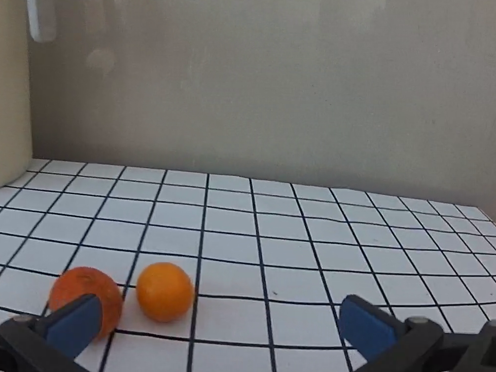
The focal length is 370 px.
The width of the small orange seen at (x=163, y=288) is 3.3 centimeters.
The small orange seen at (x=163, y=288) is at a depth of 20.4 centimeters.
